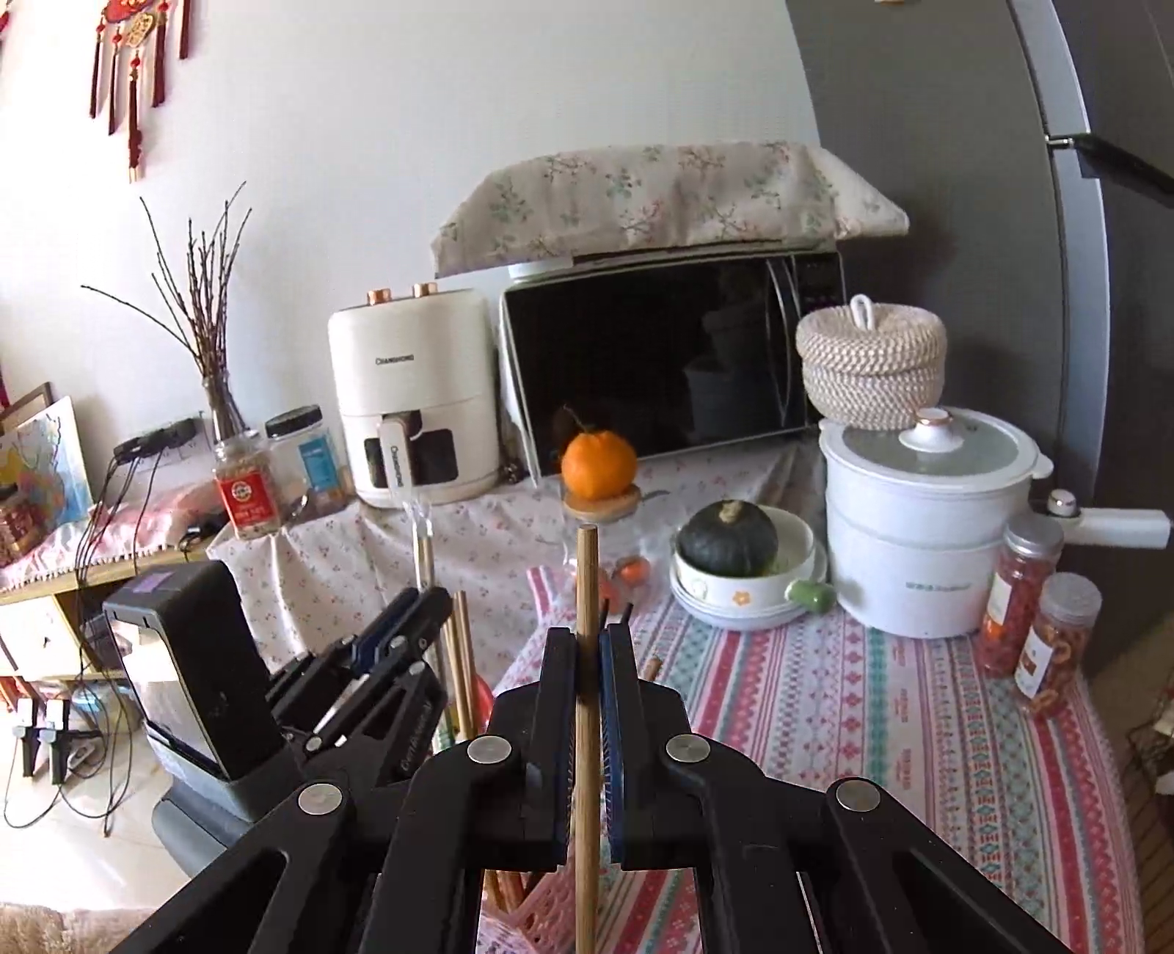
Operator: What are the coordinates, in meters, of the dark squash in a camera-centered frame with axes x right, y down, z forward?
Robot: [0.143, 0.044, 0.536]
